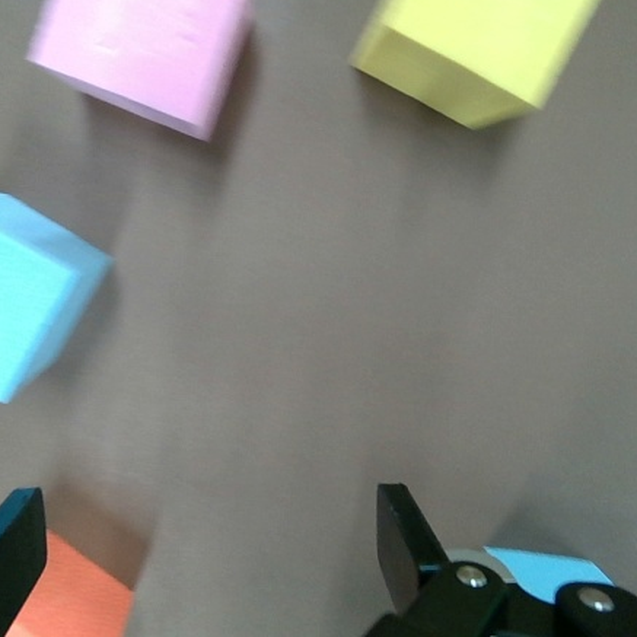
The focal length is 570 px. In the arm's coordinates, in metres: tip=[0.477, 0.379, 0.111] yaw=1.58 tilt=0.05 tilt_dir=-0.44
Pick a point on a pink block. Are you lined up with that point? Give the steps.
Pink block: at (146, 18)
Going straight down, the gripper lands at: (228, 374)
Offset right in the picture ~ -0.024 m
Offset up in the picture ~ 0.147 m
Picture right, in the arm's axes = (cos(yaw), sin(yaw)) = (cos(1.58), sin(1.58)) = (-0.009, 1.000)
Picture up, in the arm's axes = (-sin(yaw), cos(yaw)) = (-1.000, -0.009)
Move = offset right * picture right + offset up * picture up = -0.024 * (-0.009, 1.000) + 0.147 * (-1.000, -0.009) = (-0.147, -0.025) m
Target = tip + move = (0.477, 0.379) + (-0.147, -0.025) = (0.330, 0.354) m
Distance to move = sqrt((-0.147)**2 + (-0.025)**2) = 0.149 m
Lined up (within 0.02 m)? 0.149 >= 0.02, so no
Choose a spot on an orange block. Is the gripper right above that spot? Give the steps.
Orange block: at (75, 601)
Going straight down, the gripper lands at: (228, 374)
Offset right in the picture ~ -0.073 m
Offset up in the picture ~ -0.101 m
Picture right, in the arm's axes = (cos(yaw), sin(yaw)) = (cos(1.58), sin(1.58)) = (-0.009, 1.000)
Picture up, in the arm's axes = (-sin(yaw), cos(yaw)) = (-1.000, -0.009)
Move = offset right * picture right + offset up * picture up = -0.073 * (-0.009, 1.000) + (-0.101) * (-1.000, -0.009) = (0.102, -0.072) m
Target = tip + move = (0.477, 0.379) + (0.102, -0.072) = (0.579, 0.307) m
Distance to move = sqrt(0.102**2 + (-0.072)**2) = 0.125 m
Lined up (within 0.02 m)? 0.125 >= 0.02, so no
